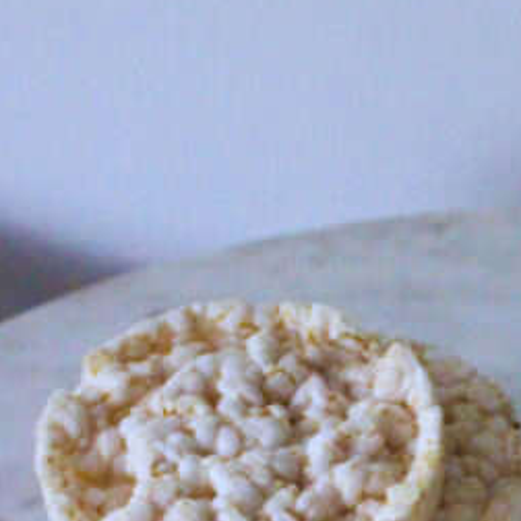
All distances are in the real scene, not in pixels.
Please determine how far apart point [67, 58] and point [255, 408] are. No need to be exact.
~31 cm
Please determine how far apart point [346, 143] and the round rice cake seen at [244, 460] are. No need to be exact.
~31 cm
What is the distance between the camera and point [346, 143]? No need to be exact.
~93 cm
